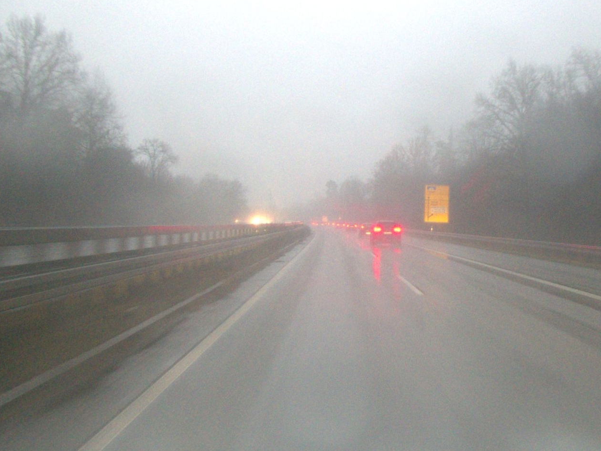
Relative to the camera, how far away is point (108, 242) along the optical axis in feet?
42.4

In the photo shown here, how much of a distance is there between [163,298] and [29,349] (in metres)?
5.07

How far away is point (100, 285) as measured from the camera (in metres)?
12.8

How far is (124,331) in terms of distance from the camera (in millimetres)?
9943

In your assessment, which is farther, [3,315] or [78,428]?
[3,315]

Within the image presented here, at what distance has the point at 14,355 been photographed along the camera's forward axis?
821cm

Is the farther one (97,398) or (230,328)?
(230,328)

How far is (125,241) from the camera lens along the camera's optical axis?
563 inches

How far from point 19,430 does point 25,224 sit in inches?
137

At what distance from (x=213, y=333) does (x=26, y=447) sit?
502cm

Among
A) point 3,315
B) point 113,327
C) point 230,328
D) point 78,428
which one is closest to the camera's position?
point 78,428

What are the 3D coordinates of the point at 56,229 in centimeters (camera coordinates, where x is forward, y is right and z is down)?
(1003, -307, 4)

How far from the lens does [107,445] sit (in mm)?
5494

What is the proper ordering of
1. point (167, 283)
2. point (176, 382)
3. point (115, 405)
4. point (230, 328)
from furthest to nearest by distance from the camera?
1. point (167, 283)
2. point (230, 328)
3. point (176, 382)
4. point (115, 405)

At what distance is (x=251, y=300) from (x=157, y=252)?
125 inches

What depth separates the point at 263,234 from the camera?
41.5 meters

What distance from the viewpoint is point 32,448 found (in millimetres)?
5558

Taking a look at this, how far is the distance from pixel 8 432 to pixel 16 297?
116 inches

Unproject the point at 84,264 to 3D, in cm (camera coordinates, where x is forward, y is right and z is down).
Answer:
(1177, -320, 54)

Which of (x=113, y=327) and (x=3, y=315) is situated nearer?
(x=3, y=315)

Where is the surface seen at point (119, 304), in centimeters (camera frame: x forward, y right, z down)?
(1252, -287, 120)

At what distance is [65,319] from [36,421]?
4958mm

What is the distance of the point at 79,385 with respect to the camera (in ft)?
25.2
